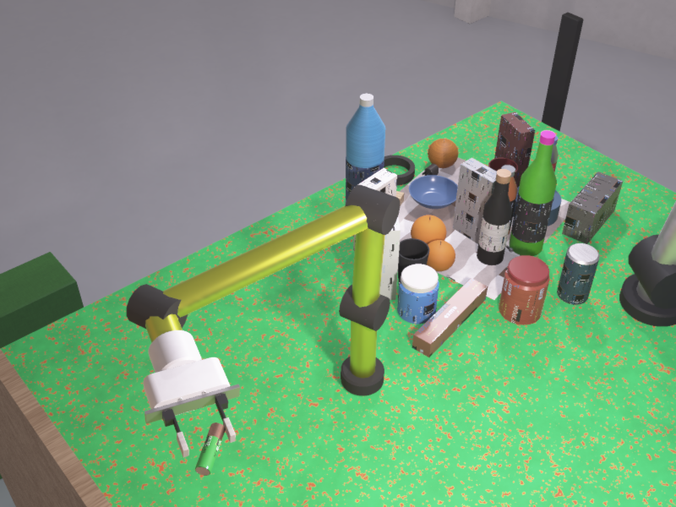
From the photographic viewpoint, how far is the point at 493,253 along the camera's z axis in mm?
1803

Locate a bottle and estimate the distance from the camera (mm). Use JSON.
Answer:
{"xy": [534, 200], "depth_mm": 1747}

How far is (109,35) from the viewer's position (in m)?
4.648

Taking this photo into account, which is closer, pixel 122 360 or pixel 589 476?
pixel 589 476

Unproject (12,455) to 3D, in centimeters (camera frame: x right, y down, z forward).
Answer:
(-53.0, 32.8, 133.1)

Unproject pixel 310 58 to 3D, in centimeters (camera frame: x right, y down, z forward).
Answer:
(-14.9, -105.7, 444.2)

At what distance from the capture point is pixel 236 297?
175.0 cm

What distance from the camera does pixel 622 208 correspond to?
1.985 m

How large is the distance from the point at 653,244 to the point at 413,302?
1.652 feet

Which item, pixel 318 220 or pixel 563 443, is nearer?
pixel 318 220

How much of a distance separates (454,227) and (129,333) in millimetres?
773

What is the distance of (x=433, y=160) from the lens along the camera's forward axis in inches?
81.64

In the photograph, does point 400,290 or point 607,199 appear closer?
point 400,290

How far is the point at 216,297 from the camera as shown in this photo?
125.3 centimetres

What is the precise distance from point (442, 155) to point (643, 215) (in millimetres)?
504

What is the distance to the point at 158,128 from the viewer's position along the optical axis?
3.912m

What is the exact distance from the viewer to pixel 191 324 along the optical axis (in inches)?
66.51

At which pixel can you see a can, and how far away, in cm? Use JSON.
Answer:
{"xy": [578, 274], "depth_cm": 167.3}

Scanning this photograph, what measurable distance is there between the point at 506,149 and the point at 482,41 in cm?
280.2
